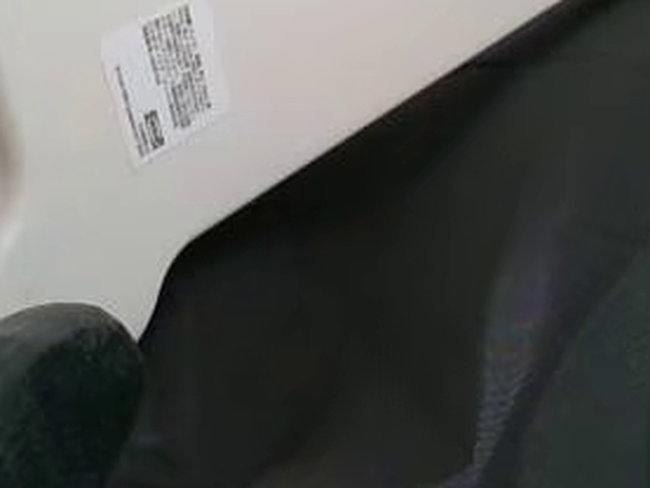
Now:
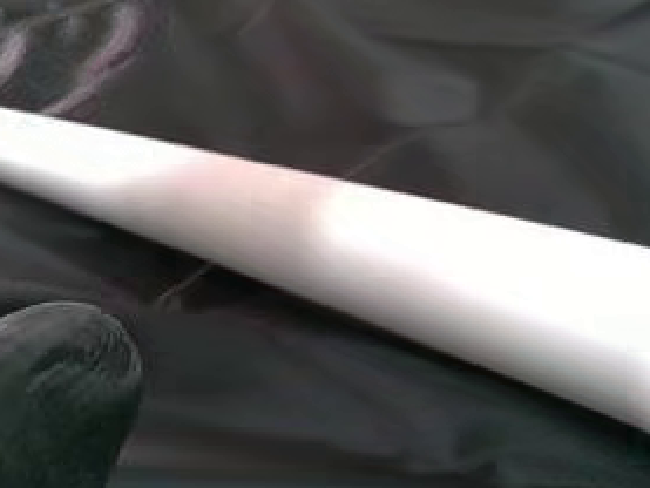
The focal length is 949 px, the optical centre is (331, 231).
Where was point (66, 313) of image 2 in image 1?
on the gripper
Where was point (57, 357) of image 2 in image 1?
on the gripper
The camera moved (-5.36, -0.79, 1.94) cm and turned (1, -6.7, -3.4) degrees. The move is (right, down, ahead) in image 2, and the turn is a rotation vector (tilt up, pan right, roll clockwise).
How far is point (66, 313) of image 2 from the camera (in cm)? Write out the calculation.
In image 1: it moves with the camera, so can't triangulate
Depth by eye ≈ 9.6 cm
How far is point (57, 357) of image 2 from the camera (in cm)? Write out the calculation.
In image 1: it moves with the camera, so can't triangulate
Depth by eye ≈ 8.6 cm
